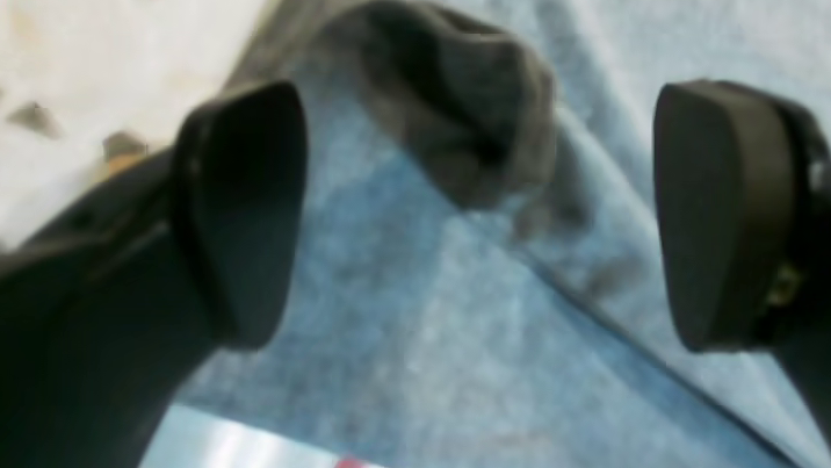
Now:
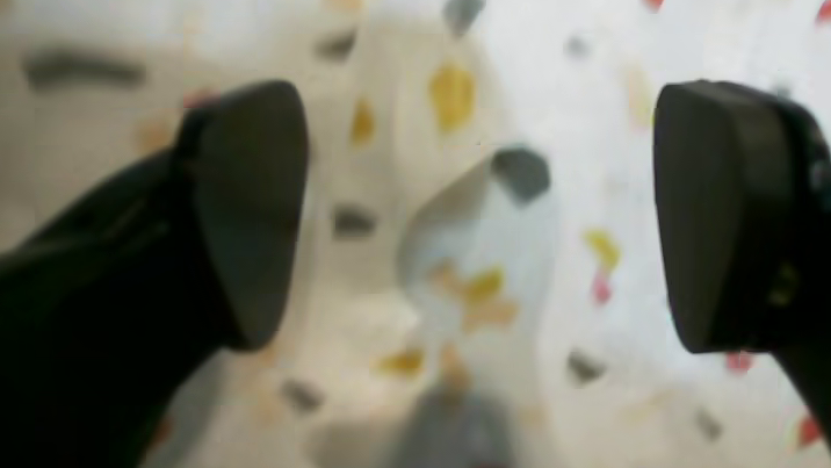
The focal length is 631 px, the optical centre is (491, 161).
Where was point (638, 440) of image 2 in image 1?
out of view
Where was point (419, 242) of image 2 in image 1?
out of view
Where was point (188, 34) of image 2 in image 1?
out of view
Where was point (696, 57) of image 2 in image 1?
out of view
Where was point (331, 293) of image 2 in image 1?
out of view
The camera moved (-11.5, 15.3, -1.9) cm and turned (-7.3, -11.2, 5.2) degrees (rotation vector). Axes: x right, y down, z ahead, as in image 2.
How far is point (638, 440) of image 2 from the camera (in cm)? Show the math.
Same point in image 1: out of view, so can't triangulate
Estimated depth ≈ 14.4 cm
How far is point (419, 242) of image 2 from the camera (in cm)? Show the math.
Same point in image 1: out of view, so can't triangulate
Estimated depth ≈ 13.5 cm
